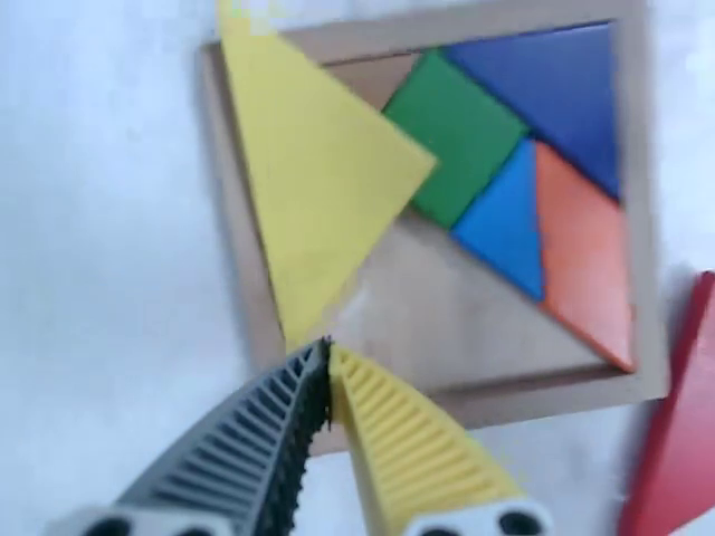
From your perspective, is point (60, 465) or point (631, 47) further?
point (60, 465)

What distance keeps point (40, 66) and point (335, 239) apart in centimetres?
8.9

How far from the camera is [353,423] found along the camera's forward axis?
0.341ft

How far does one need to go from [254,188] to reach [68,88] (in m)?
0.056

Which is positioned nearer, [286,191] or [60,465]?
[286,191]

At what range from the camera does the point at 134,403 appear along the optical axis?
5.89 inches

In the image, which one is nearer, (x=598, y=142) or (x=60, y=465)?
(x=598, y=142)

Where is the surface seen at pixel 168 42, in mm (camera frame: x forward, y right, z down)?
(132, -46, -57)

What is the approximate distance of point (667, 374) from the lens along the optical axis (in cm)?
14.2

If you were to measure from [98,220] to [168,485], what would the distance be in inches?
3.29

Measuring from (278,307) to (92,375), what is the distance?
0.198 ft

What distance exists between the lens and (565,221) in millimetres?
132

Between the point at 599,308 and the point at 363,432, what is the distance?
7.8 cm

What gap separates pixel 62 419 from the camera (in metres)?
0.150

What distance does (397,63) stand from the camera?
0.414ft

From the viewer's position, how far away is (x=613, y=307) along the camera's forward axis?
5.38 inches

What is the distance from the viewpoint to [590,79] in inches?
4.98

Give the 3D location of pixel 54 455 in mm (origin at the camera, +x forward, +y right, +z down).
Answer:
(152, -87, 58)

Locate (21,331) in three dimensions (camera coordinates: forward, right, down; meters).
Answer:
(0.145, -0.092, 0.020)

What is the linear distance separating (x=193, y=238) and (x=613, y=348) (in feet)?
0.391

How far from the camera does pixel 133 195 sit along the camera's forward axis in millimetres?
139
